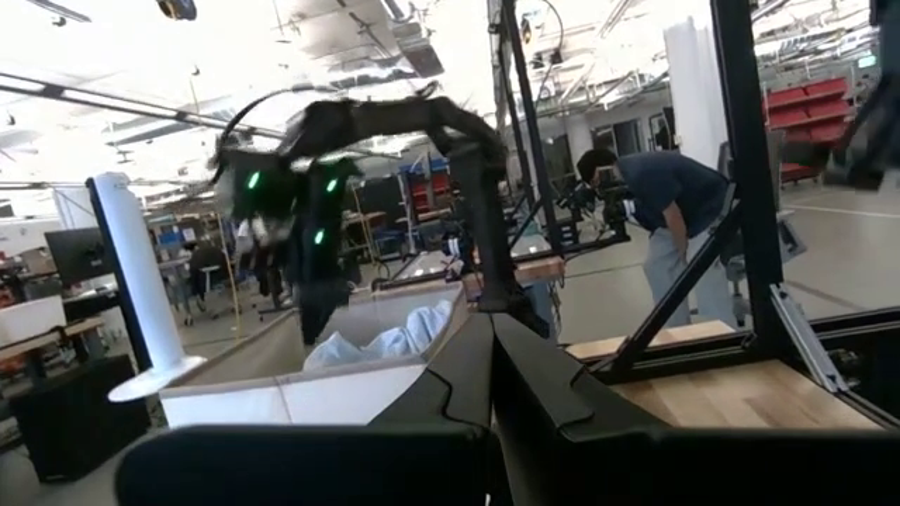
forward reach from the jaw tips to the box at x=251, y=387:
25.1 centimeters
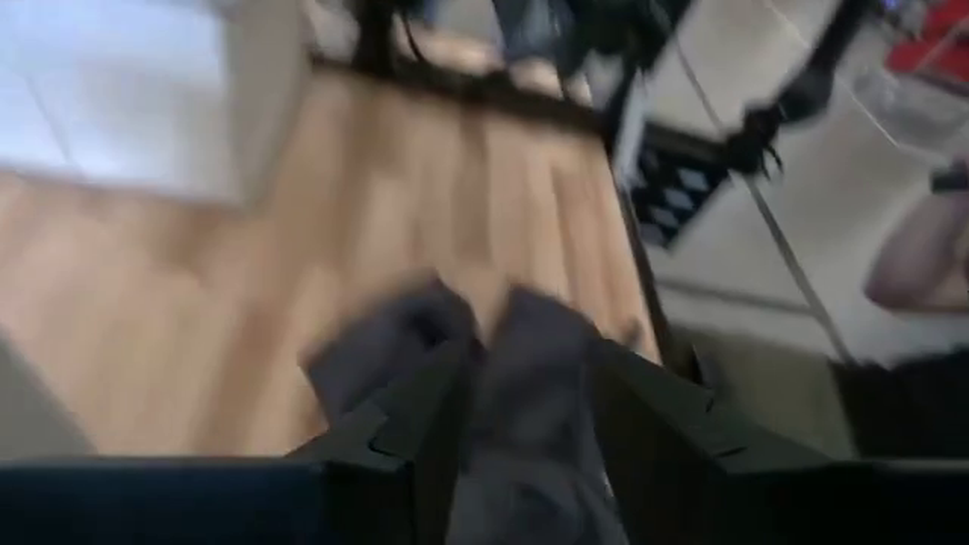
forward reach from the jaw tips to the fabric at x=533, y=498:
17.2 centimeters
